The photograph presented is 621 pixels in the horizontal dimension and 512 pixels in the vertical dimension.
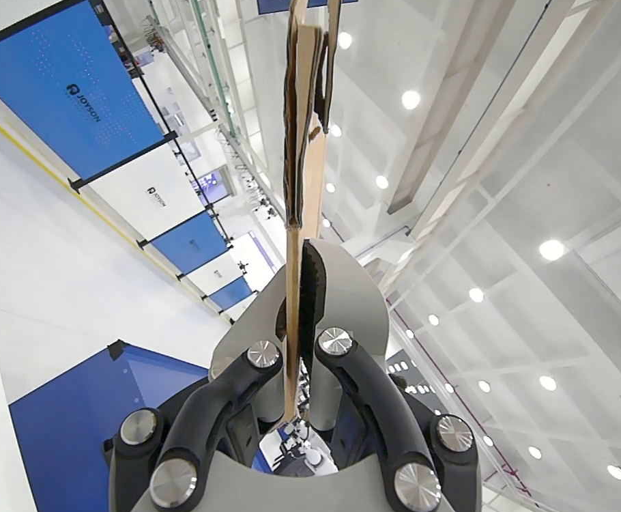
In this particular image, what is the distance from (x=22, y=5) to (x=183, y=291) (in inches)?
123.81

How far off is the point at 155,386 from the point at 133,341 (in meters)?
2.166

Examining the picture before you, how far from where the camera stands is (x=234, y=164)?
501.8 centimetres

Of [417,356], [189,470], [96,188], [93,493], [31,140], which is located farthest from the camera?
[417,356]

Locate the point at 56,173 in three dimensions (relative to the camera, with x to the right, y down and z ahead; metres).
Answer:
(-2.208, -0.719, 2.791)

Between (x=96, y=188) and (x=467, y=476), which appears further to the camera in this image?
(x=96, y=188)

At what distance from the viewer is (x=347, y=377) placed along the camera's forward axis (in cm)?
8.0

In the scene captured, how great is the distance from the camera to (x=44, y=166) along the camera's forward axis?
2.610 metres

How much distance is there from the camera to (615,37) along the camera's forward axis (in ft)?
6.253

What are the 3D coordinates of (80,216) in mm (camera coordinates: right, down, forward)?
(-1956, -338, 2743)

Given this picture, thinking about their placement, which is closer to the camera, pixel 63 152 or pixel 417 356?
pixel 63 152

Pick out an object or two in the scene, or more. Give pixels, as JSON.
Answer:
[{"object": "carton", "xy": [304, 134]}]

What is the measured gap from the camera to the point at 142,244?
3850 mm

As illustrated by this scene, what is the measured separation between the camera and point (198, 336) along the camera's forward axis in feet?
12.590

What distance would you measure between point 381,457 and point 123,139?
12.440 feet

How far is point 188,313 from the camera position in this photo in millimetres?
3921

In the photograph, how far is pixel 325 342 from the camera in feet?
0.289

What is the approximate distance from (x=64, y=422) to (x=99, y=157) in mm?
3431
